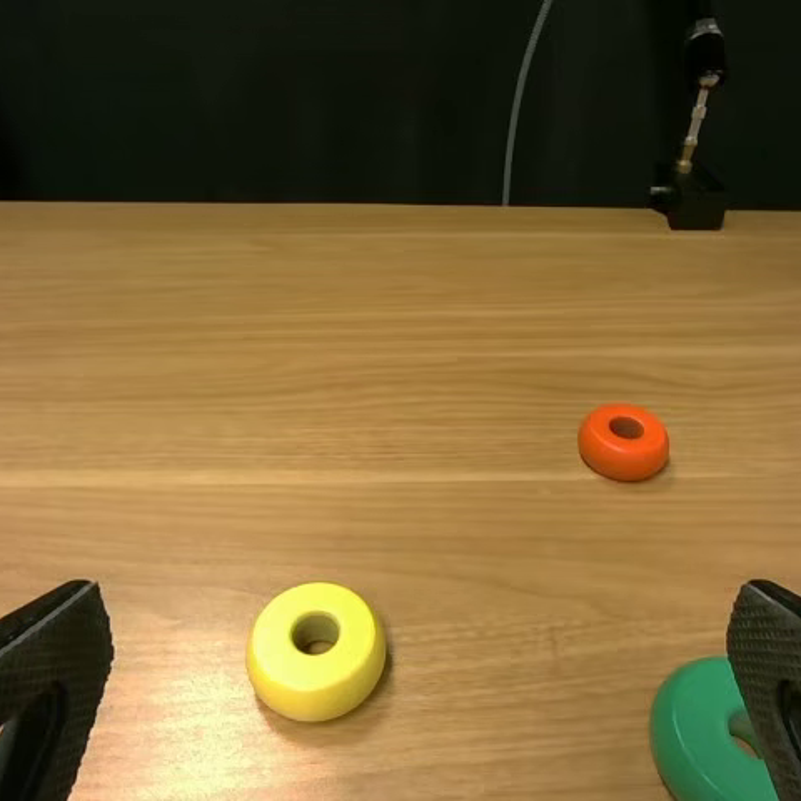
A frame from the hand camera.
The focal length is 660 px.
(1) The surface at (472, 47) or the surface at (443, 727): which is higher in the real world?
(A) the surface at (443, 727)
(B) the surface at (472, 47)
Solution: (B)
